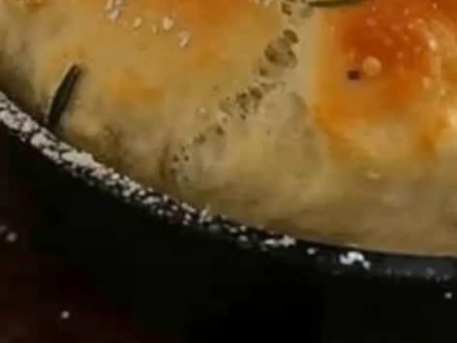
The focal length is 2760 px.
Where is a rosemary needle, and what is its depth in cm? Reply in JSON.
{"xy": [62, 96], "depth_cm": 47.4}
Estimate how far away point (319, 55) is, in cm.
45.8
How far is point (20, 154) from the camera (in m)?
0.47
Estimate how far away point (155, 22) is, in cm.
46.9
